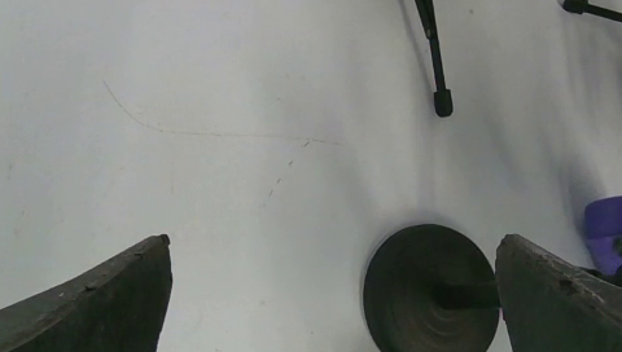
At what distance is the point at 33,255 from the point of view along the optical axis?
1.052 ft

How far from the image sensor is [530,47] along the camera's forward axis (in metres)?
0.512

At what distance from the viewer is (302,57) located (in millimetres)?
418

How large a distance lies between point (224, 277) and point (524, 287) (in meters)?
0.259

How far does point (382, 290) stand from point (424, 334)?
4.2 centimetres

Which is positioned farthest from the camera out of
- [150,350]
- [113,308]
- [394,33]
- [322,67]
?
[394,33]

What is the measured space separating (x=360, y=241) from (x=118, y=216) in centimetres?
16.4

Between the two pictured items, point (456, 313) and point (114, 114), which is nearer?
point (114, 114)

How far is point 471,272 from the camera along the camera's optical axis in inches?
16.13

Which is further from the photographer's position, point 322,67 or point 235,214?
point 322,67

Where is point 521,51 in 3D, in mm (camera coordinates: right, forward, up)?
(195, 507, 116)

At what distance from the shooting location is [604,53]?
552mm

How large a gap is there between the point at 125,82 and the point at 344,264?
0.622 ft

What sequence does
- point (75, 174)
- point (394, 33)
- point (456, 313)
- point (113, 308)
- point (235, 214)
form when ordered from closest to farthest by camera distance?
1. point (113, 308)
2. point (75, 174)
3. point (235, 214)
4. point (456, 313)
5. point (394, 33)

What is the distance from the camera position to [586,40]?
0.546 m

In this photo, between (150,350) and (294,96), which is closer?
(150,350)

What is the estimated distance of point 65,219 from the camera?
33.1cm

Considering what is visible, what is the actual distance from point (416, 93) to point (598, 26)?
0.252 meters

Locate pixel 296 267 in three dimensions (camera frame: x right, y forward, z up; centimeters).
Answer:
(-1.0, 37.6, -6.1)

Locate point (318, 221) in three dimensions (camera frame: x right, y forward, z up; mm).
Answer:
(5, 390, -32)

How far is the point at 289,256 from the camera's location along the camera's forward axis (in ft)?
1.236

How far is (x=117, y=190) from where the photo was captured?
346mm

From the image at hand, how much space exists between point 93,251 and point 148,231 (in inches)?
1.29
